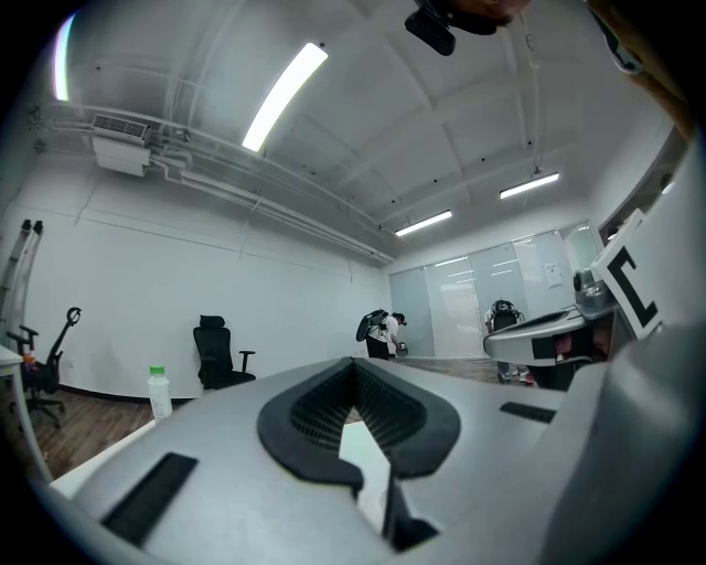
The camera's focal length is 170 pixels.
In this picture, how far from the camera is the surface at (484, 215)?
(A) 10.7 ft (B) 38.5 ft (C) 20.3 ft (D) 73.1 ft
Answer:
A
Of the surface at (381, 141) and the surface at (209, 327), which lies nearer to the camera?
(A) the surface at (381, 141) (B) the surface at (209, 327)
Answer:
B
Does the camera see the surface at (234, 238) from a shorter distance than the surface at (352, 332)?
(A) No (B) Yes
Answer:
B
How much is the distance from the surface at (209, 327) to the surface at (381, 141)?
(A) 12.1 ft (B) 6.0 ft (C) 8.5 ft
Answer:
A
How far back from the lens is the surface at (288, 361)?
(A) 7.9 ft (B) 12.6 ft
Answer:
A
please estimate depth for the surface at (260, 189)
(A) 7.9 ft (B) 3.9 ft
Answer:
A
